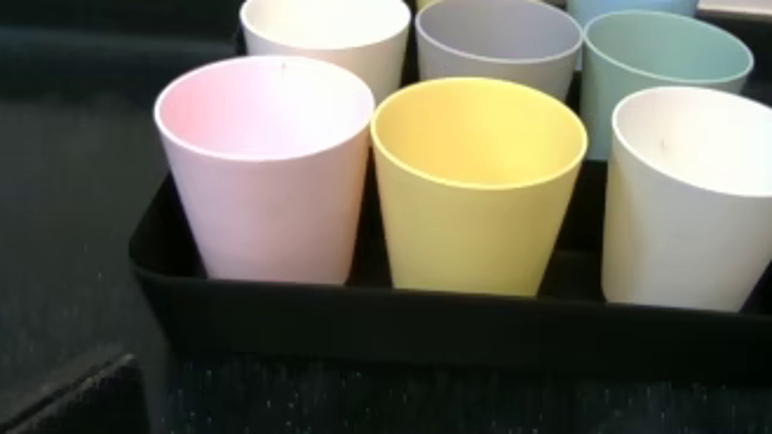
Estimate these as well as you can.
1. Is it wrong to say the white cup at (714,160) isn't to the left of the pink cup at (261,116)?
no
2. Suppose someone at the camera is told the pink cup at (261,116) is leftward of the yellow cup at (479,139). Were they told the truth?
yes
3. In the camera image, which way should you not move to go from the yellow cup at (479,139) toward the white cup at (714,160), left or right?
left
